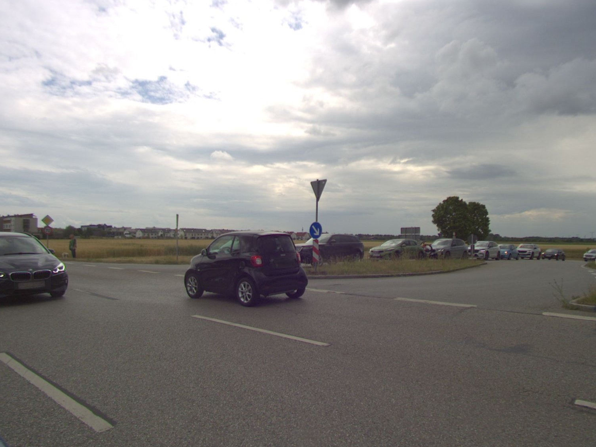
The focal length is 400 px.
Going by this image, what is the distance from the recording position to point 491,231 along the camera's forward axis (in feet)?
209

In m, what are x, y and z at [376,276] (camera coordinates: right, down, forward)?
(2.76, 1.79, 13.90)

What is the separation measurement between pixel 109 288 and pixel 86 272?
20.9 feet

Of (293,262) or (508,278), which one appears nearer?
(293,262)

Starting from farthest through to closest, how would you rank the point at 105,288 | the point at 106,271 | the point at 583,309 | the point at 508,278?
the point at 106,271 > the point at 508,278 > the point at 105,288 > the point at 583,309

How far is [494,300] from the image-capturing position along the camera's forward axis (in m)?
8.41

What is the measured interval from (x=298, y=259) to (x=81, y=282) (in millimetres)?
9210

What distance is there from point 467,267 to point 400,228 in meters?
18.2

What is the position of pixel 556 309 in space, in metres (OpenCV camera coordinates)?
(4.75, 1.54, 7.34)

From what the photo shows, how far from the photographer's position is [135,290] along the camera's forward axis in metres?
10.8

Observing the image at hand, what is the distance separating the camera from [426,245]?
26664 mm

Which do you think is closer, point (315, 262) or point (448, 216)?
point (315, 262)

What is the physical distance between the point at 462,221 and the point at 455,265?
4226cm

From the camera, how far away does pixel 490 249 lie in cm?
3282

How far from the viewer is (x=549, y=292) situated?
32.2ft

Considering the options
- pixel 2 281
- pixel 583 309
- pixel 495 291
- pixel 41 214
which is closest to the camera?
pixel 583 309

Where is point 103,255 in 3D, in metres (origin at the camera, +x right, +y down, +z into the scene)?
(-14.22, 2.26, 28.78)

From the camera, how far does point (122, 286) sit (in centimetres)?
1186

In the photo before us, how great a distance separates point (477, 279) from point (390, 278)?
115 inches

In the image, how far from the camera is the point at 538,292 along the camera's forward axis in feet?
32.2

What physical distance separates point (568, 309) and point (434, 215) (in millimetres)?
53541

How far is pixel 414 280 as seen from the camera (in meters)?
12.9

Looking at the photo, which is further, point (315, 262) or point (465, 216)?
point (465, 216)
